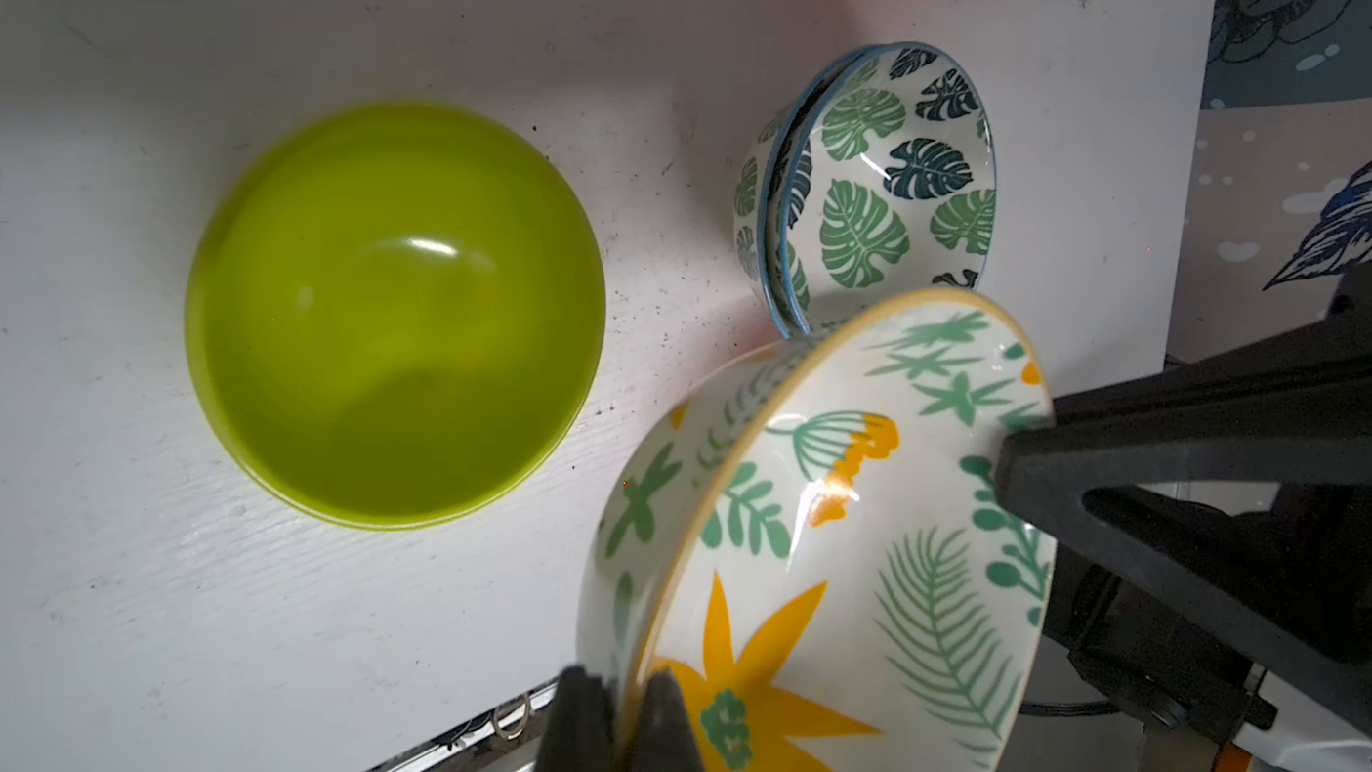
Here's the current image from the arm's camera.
The camera's distance to the lime green bowl at pixel (x=397, y=271) comes out to 21.8 centimetres.
Side to side, the width of the lime green bowl at pixel (x=397, y=271) is about 11.0 centimetres.
The camera's distance to the leaf-print bowl at pixel (x=814, y=568) comes out to 15.4 centimetres.
